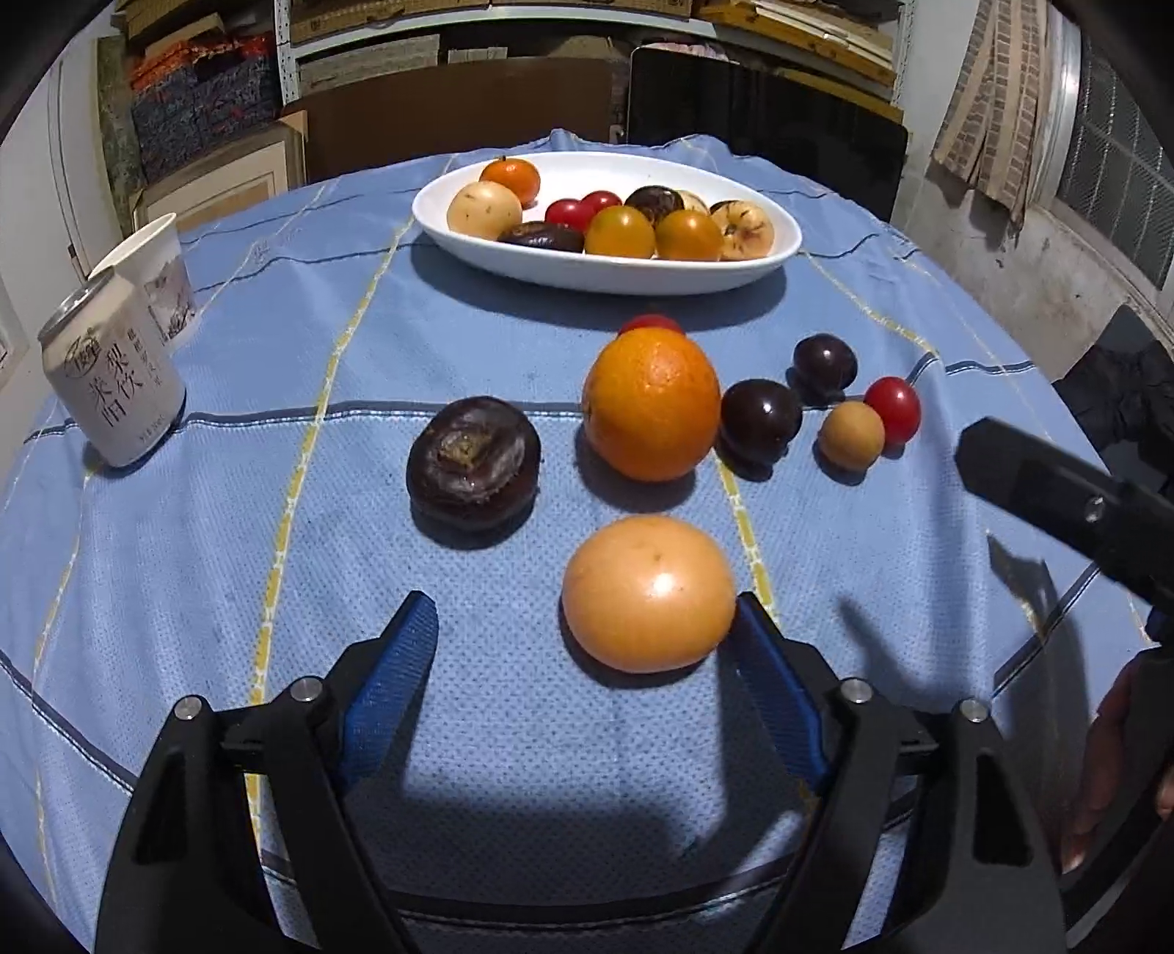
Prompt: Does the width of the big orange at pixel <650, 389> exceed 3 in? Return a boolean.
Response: false

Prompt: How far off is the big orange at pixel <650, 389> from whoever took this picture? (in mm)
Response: 120 mm

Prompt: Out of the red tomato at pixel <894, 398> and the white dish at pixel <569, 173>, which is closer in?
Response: the red tomato

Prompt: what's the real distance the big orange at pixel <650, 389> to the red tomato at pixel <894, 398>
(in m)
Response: 0.12 m

